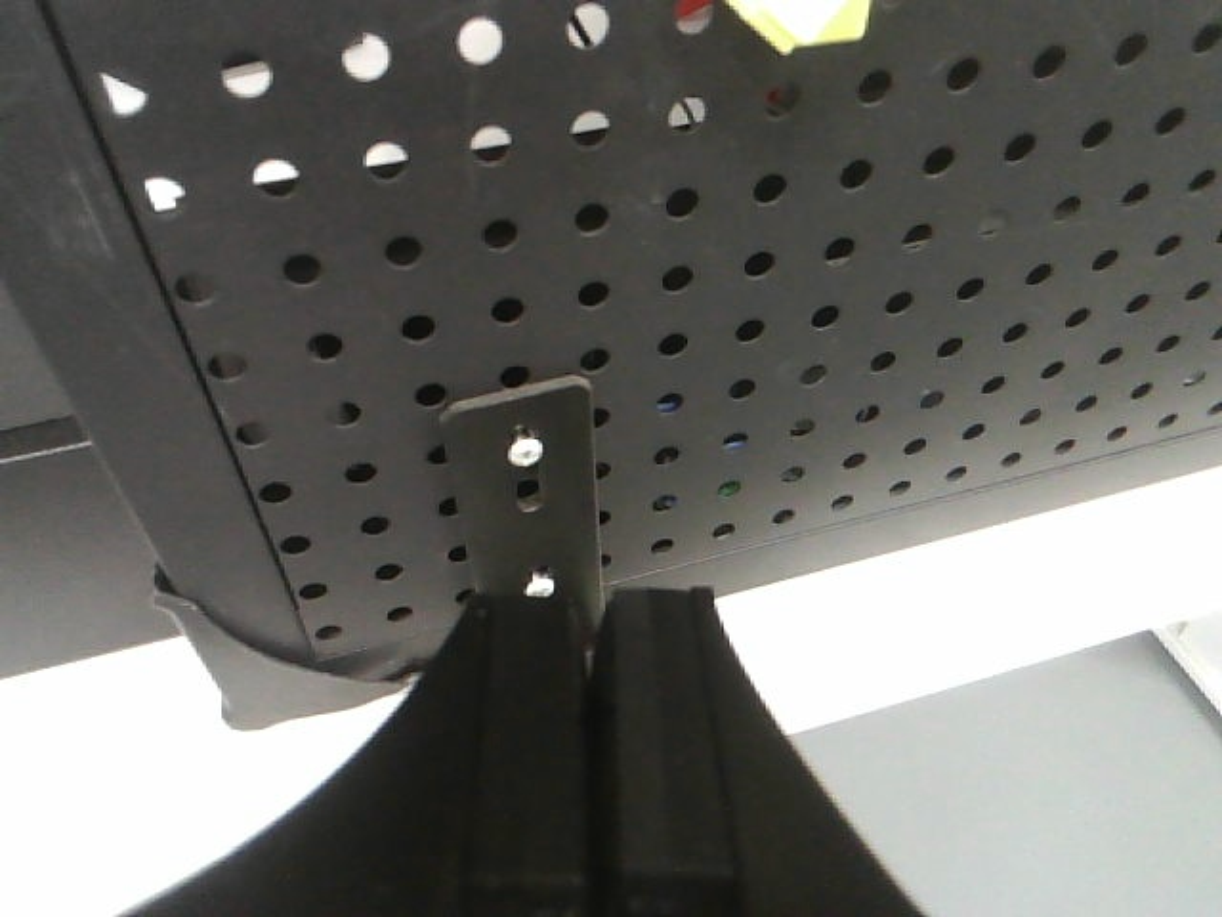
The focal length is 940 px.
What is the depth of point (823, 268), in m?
0.179
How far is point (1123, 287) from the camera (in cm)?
20.8
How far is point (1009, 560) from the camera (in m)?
0.267
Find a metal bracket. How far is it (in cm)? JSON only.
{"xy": [520, 447], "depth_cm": 18.4}
